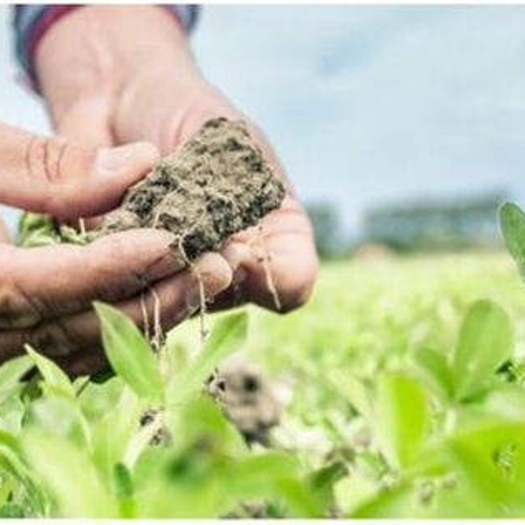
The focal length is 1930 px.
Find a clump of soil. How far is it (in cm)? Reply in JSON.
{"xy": [202, 189], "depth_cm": 62.6}
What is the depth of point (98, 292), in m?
0.627
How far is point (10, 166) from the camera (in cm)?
67.5
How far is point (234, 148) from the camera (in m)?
0.647
